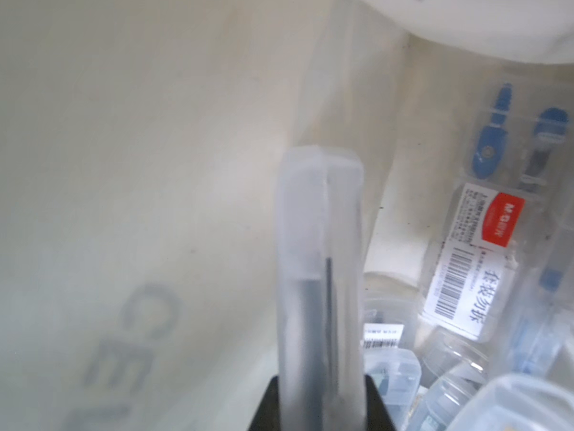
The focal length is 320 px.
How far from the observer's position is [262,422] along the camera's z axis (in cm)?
7.7

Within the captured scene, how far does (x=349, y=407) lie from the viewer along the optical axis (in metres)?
0.075

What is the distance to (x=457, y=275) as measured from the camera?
6.93 inches

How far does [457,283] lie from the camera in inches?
6.96

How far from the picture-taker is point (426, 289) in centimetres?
18.7
